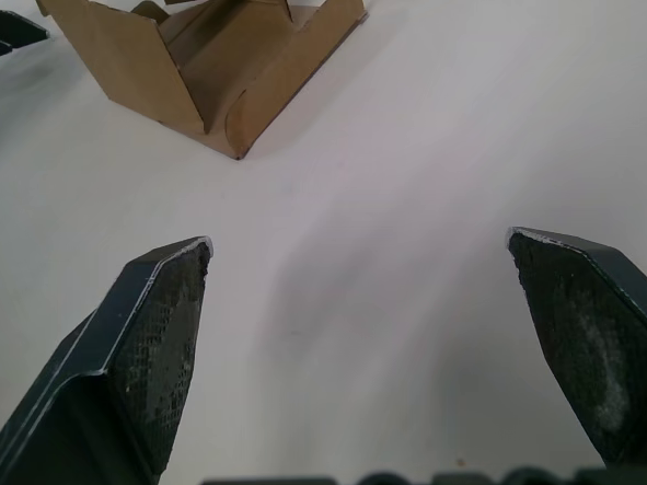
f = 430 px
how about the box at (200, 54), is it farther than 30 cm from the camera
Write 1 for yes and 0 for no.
0
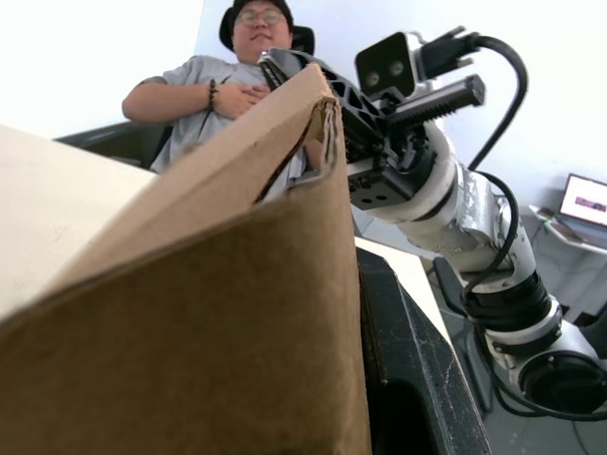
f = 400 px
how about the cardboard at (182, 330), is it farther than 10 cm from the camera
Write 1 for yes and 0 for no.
0
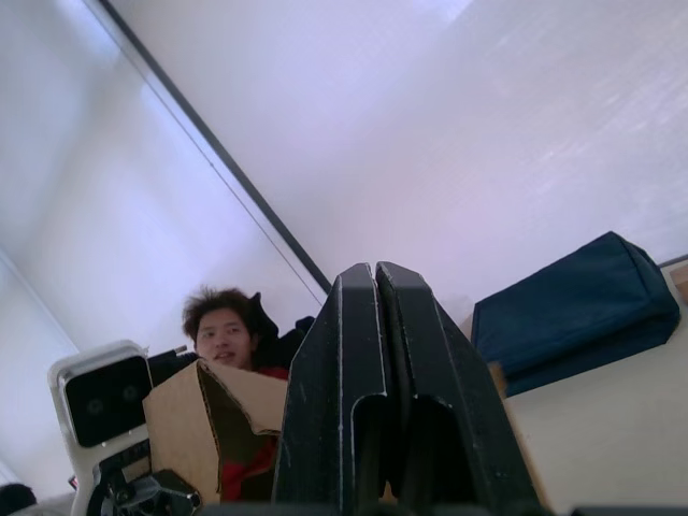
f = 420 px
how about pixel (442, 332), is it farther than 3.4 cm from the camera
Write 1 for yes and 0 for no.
1
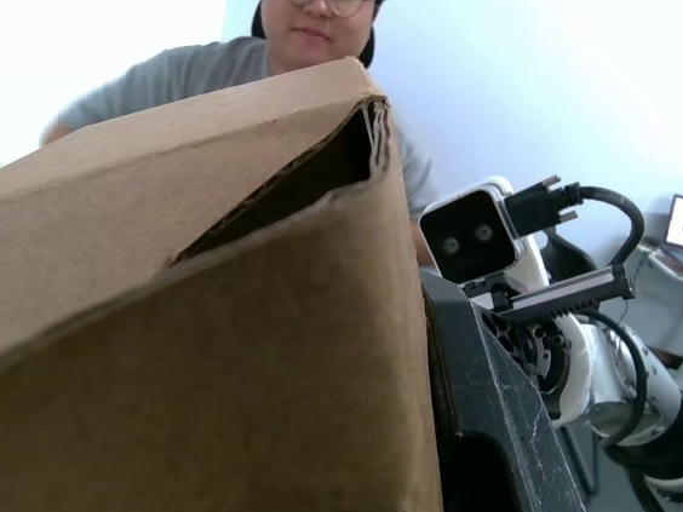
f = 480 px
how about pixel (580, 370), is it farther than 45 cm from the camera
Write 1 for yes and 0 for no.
0
